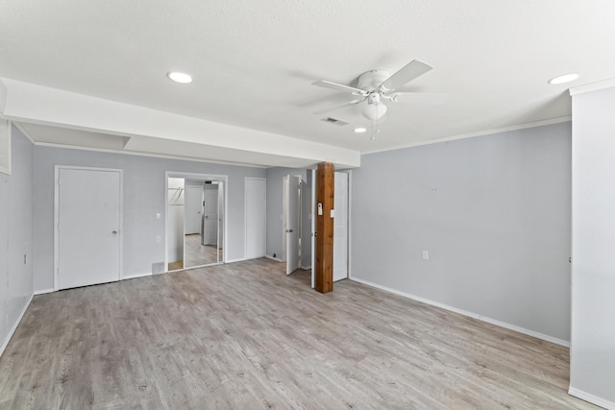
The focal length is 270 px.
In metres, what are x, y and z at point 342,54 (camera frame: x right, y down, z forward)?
(0.22, -0.94, 1.66)

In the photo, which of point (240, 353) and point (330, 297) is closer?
point (240, 353)

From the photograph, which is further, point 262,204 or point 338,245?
point 262,204

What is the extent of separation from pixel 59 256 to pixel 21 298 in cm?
104

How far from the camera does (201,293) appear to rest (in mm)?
4258

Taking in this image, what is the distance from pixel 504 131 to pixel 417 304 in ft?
8.41

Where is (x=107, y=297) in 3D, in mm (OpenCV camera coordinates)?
(-3028, 1394, 4023)

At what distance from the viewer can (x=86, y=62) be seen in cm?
179

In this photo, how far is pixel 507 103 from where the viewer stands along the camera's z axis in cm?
245

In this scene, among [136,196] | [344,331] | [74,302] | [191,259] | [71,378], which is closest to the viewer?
[71,378]

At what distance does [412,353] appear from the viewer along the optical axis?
2652mm

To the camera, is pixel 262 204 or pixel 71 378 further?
pixel 262 204

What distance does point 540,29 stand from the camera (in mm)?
1405

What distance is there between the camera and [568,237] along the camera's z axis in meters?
2.80

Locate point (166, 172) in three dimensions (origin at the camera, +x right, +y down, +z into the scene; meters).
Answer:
(-2.77, -0.64, 5.25)

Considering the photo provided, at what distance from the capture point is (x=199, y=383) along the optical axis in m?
2.19

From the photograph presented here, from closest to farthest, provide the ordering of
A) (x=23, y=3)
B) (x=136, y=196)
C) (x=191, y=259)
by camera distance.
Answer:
(x=23, y=3)
(x=136, y=196)
(x=191, y=259)

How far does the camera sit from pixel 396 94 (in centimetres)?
195

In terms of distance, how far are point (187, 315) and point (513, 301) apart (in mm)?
4023

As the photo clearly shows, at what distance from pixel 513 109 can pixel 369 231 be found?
270cm

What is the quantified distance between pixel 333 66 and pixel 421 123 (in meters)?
1.72

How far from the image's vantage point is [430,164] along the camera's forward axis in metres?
3.91

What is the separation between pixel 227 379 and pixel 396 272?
9.83 feet
